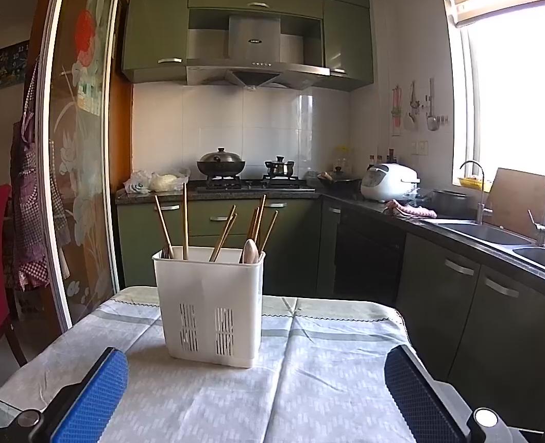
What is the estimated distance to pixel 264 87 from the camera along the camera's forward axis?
2321 millimetres

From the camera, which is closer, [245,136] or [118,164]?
[118,164]

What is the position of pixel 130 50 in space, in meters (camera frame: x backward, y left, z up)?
(-1.686, 0.874, 1.136)

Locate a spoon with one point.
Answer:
(249, 250)

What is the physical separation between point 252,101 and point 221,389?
226.6 cm

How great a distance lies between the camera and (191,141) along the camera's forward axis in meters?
2.264

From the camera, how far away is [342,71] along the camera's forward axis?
202.7cm

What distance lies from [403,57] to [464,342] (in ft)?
6.038

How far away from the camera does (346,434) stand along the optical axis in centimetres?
28.5

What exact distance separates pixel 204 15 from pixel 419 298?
2.139 metres

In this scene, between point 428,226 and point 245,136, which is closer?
point 428,226

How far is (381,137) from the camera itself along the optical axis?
211.7 centimetres

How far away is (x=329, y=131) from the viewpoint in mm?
2506

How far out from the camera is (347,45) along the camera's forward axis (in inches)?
79.41

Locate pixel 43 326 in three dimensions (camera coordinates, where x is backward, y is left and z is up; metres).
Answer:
(-1.599, 1.506, -0.642)

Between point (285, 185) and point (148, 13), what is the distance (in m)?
1.530

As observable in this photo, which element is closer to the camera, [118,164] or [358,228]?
[358,228]

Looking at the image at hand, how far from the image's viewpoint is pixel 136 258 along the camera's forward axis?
1802mm
